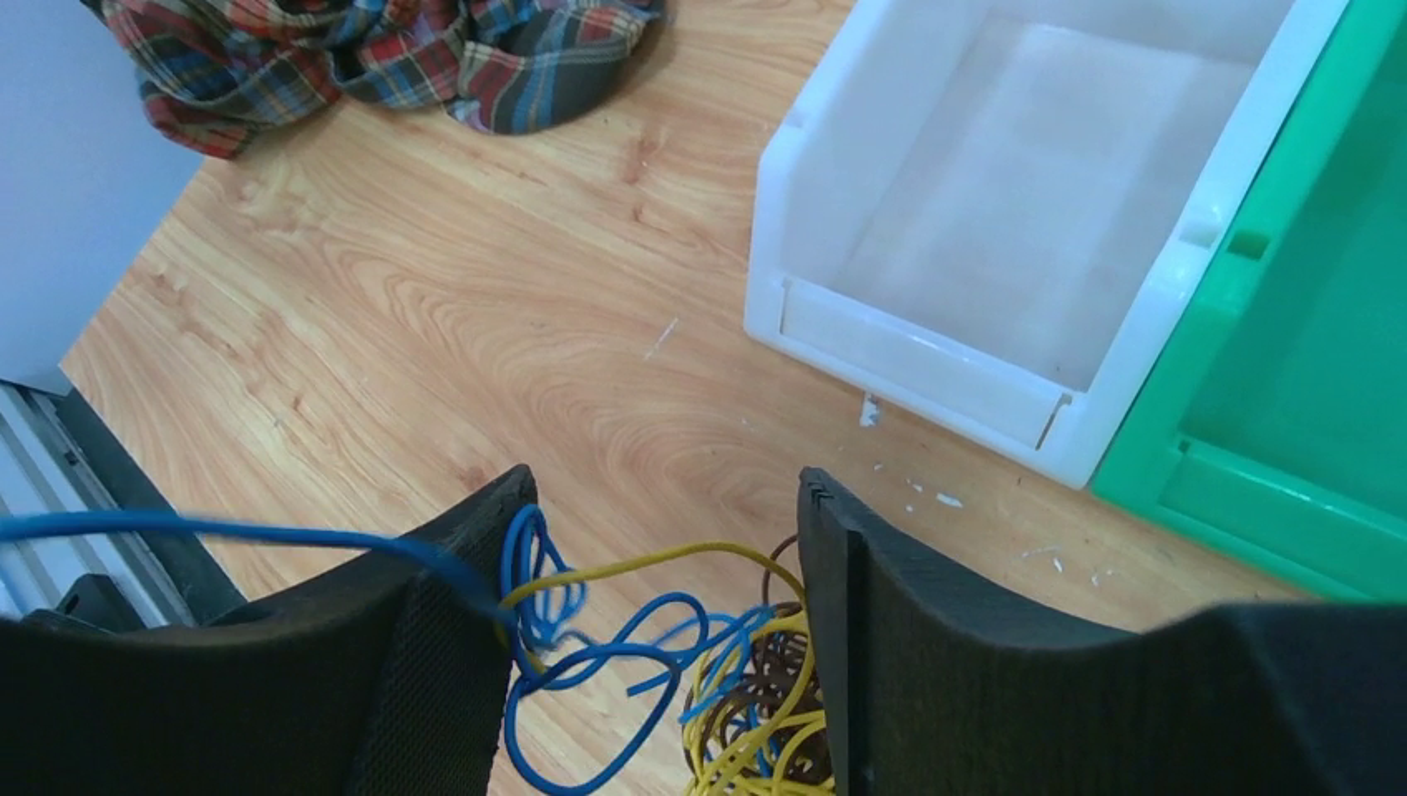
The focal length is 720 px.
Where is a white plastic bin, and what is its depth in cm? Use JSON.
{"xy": [1012, 156], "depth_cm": 27.1}
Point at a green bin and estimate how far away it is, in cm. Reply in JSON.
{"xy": [1218, 465], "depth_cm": 17.8}
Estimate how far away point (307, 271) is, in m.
0.405
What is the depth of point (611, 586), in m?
0.279
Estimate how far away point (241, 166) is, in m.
0.460
